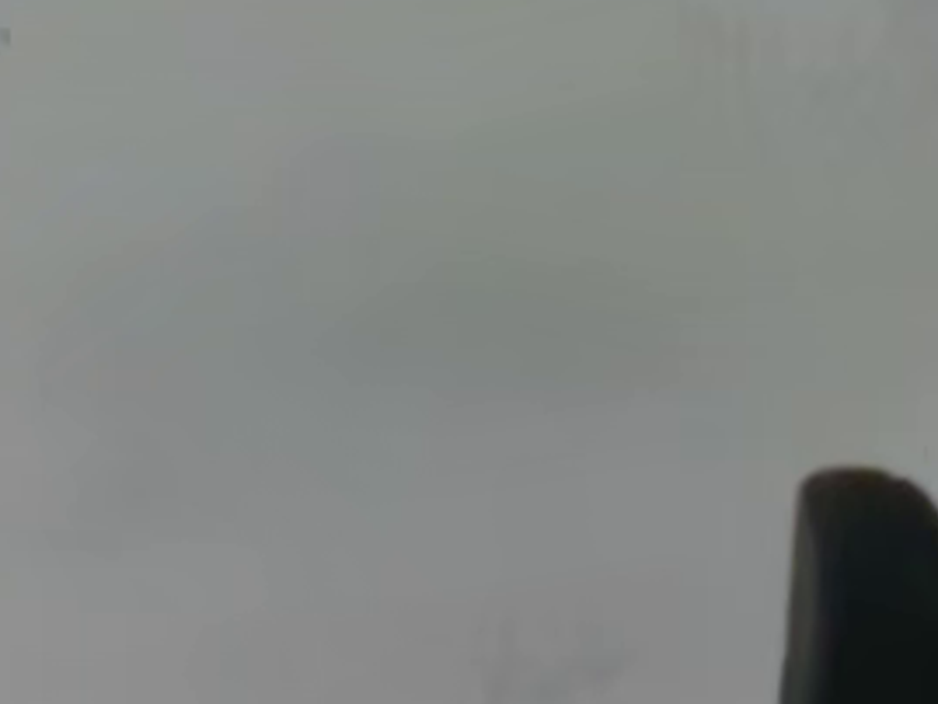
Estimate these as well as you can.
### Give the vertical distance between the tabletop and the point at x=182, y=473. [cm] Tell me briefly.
Its height is 0.0 cm.

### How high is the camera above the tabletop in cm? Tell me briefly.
The camera is at 42.5 cm.

